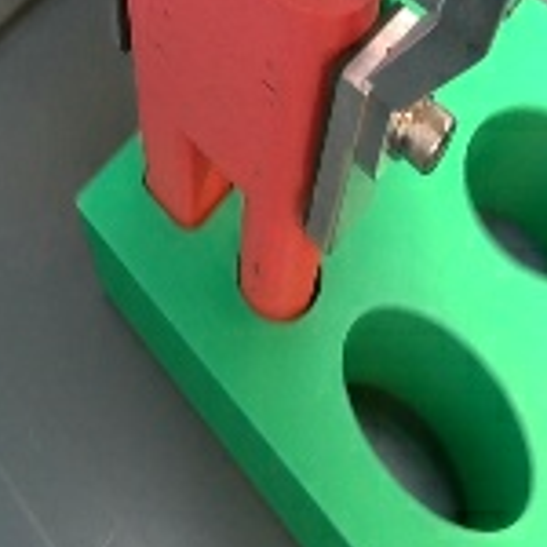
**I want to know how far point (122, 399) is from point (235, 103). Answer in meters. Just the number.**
0.114

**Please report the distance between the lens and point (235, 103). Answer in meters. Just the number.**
0.138

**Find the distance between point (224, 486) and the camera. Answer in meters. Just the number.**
0.208

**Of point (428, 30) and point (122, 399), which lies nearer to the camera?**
point (428, 30)

